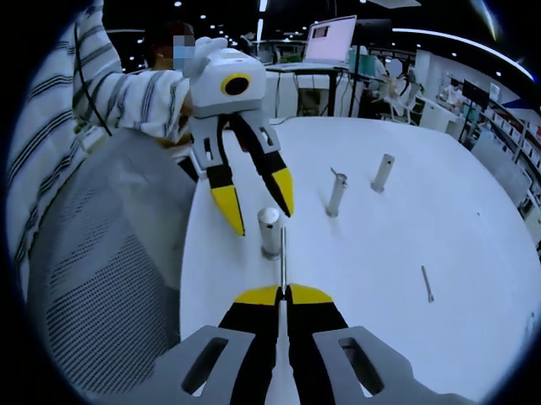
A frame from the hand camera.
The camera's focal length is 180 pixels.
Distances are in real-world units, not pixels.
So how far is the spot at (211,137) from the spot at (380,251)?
approximately 0.233 m
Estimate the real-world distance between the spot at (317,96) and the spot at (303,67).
approximately 1.958 m
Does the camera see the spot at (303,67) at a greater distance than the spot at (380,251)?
yep
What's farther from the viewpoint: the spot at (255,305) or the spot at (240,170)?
the spot at (240,170)
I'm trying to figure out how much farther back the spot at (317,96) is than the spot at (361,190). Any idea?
approximately 1.780 m
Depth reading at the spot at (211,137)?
approximately 0.159 m
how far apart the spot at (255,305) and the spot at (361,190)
approximately 0.253 m
